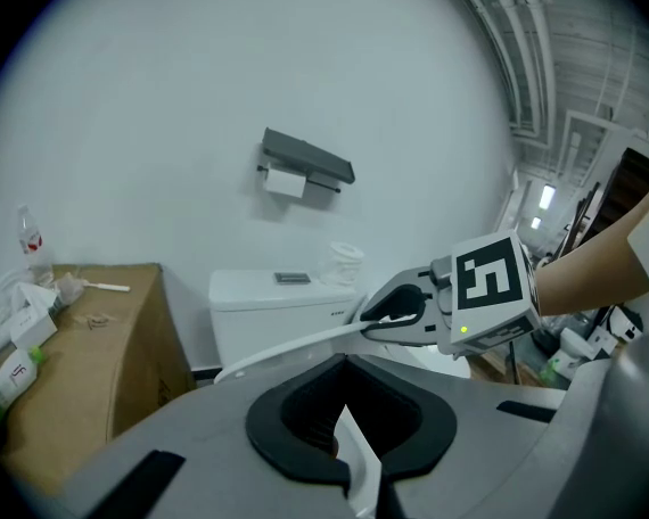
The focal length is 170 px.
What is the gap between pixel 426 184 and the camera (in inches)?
30.73

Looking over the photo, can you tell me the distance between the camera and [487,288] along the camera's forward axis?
0.093 meters

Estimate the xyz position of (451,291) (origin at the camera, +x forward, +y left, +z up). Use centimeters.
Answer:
(13.9, -12.2, -3.0)

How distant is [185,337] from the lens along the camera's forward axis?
1.845 ft

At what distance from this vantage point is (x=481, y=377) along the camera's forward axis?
84.1 centimetres

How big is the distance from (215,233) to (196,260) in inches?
4.26

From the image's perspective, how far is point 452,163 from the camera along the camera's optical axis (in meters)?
0.795

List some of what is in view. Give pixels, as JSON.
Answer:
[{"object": "lid", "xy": [292, 348]}]

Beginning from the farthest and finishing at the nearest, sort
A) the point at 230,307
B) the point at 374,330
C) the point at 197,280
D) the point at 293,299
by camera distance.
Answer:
the point at 197,280
the point at 293,299
the point at 230,307
the point at 374,330

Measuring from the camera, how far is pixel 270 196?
1.686 feet

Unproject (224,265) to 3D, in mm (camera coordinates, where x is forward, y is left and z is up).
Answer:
(539, 332, -17)

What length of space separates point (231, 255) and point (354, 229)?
478 millimetres

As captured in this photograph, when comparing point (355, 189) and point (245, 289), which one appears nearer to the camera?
point (245, 289)

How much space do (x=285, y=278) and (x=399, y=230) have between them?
0.675 m

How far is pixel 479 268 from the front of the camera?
4.16 inches

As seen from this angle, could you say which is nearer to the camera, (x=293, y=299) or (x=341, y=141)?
(x=293, y=299)

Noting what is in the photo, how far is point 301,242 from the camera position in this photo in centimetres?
63.2

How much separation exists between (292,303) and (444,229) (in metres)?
1.200
